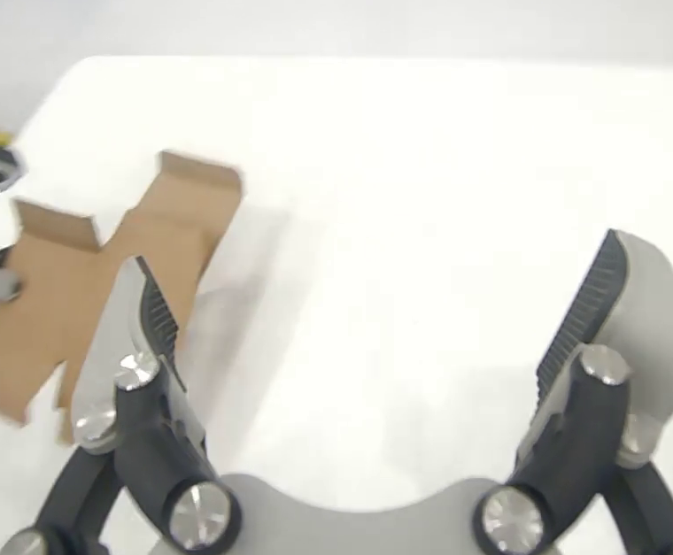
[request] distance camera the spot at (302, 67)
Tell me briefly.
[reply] In camera coordinates, the spot at (302, 67) has a depth of 18.5 in.
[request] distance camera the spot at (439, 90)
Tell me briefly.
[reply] In camera coordinates, the spot at (439, 90) has a depth of 15.0 in.
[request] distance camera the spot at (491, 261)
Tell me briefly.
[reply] In camera coordinates, the spot at (491, 261) has a depth of 12.1 in.
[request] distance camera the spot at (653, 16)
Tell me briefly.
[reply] In camera coordinates, the spot at (653, 16) has a depth of 43.2 in.
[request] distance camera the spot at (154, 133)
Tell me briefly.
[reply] In camera coordinates, the spot at (154, 133) has a depth of 21.0 in.
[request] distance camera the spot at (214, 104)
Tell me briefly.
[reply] In camera coordinates, the spot at (214, 104) has a depth of 20.0 in.
